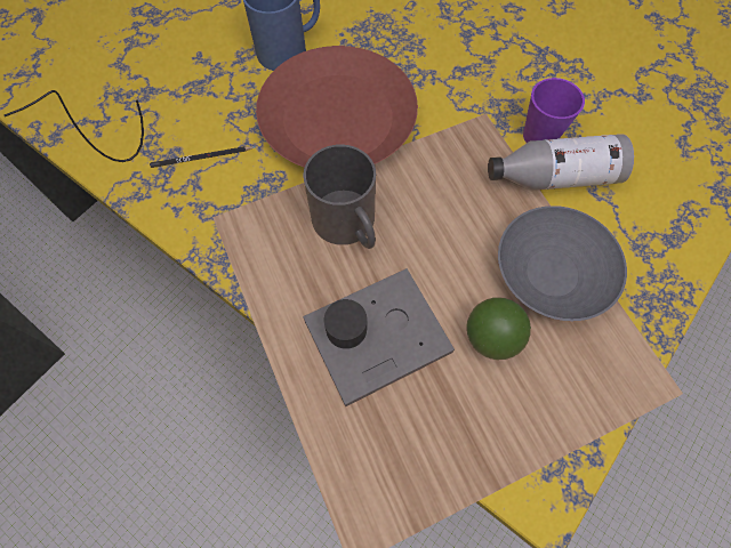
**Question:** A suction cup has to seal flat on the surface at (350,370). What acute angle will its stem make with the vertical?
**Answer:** 0 deg.

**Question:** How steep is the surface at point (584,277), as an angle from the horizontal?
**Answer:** 31 deg.

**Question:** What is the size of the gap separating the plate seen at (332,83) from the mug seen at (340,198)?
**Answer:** 0.010m.

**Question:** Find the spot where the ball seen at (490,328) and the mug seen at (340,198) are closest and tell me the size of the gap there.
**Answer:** 0.139m.

